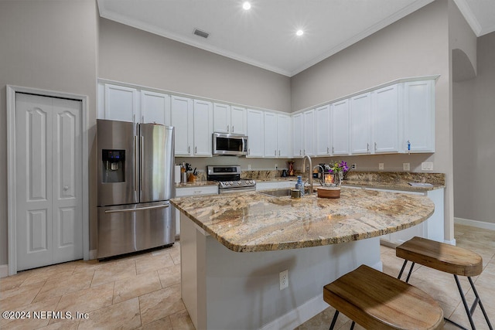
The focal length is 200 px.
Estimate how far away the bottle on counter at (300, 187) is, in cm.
183.1
